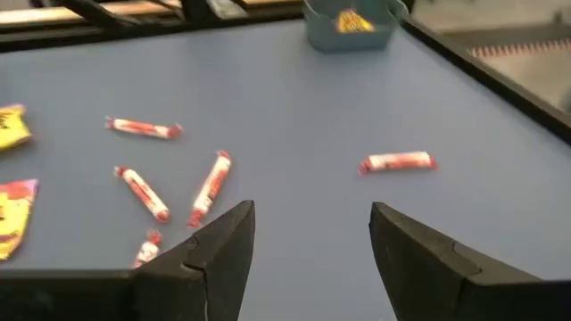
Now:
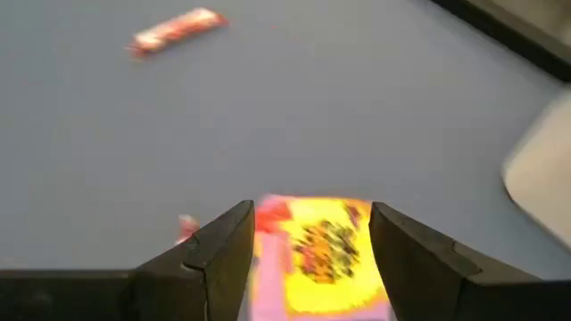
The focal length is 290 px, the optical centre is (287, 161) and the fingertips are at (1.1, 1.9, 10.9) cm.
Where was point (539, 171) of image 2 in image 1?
out of view
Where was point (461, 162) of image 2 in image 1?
out of view
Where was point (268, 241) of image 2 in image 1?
out of view
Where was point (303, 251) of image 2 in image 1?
out of view
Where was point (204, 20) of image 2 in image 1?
[420, 161]
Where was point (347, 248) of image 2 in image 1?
out of view
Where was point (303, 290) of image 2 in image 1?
out of view
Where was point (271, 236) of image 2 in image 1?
out of view
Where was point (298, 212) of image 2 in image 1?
out of view
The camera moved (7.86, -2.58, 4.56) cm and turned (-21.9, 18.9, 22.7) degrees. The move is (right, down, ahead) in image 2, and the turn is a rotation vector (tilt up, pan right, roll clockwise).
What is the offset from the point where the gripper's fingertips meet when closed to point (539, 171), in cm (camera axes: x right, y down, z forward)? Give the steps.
In image 1: out of view, so can't triangulate
Depth by eye ≈ 20.9 cm
Right of the camera ≈ 18.4 cm
Down from the camera ≈ 0.7 cm
Offset = (right, down, depth) − fingertips = (18.4, 0.7, 20.9) − (1.1, 1.9, 10.9) = (17.3, -1.2, 10.0) cm
Would the fingertips close on that exact spot? no
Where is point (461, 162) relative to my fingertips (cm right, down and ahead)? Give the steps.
In image 1: out of view, so can't triangulate
Depth by eye ≈ 22.0 cm
Right of the camera ≈ 13.4 cm
Down from the camera ≈ 0.1 cm
Offset = (right, down, depth) − fingertips = (13.4, 0.1, 22.0) − (1.1, 1.9, 10.9) = (12.3, -1.8, 11.1) cm
Would the fingertips close on that exact spot? no
